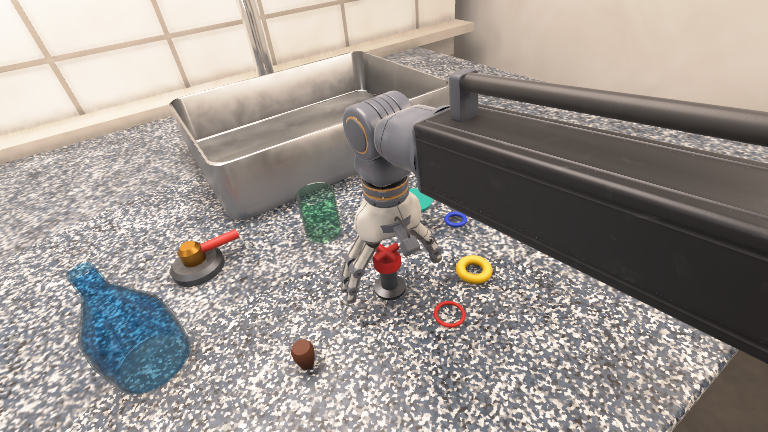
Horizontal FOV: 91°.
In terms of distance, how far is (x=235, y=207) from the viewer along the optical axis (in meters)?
0.781

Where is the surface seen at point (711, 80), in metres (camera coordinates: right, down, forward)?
(1.164, -0.481, 1.346)

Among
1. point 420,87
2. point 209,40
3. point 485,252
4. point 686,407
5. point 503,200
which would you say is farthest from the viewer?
point 209,40

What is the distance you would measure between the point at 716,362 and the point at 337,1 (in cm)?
167.3

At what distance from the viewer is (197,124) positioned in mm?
1098

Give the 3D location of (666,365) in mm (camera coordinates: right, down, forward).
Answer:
(362, 191, 485)

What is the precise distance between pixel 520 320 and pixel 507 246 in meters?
0.159

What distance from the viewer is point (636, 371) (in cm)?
48.2

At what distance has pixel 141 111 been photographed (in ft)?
4.167

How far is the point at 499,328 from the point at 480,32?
1983mm

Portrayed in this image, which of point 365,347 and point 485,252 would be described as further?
point 485,252

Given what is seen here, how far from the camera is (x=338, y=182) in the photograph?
894 millimetres

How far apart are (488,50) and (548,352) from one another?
6.461ft

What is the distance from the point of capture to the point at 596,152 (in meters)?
0.235

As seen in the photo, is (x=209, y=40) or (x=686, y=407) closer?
(x=686, y=407)

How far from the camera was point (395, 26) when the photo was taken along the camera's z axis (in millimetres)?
1806

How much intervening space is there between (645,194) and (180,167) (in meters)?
1.076

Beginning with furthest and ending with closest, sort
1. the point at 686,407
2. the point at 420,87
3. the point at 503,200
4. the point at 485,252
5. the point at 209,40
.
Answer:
the point at 209,40, the point at 420,87, the point at 485,252, the point at 686,407, the point at 503,200

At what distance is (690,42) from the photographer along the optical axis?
1352 mm

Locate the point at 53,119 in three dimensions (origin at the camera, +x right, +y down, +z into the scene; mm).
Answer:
(-1098, -321, 1258)

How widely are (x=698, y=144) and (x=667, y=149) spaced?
0.887m

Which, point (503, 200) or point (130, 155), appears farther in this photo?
point (130, 155)

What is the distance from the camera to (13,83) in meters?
1.164
